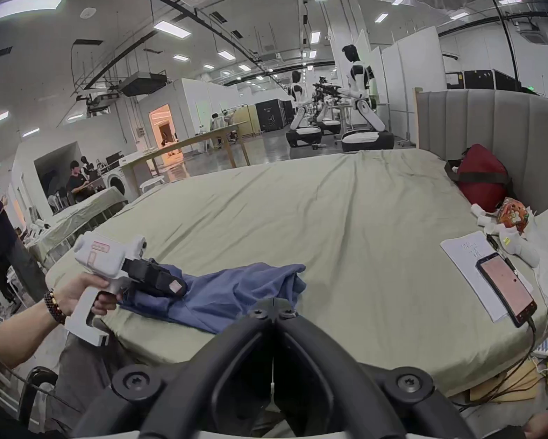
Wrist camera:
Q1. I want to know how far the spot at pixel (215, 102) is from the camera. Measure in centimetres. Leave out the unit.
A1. 725.1

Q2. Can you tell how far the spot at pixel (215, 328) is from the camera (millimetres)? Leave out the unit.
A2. 283

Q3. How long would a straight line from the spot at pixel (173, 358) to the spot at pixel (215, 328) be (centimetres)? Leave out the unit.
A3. 9.2

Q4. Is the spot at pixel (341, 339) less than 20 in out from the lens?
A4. yes

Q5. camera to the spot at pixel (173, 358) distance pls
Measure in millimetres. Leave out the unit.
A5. 243

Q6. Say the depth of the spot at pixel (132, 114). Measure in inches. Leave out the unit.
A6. 229.2

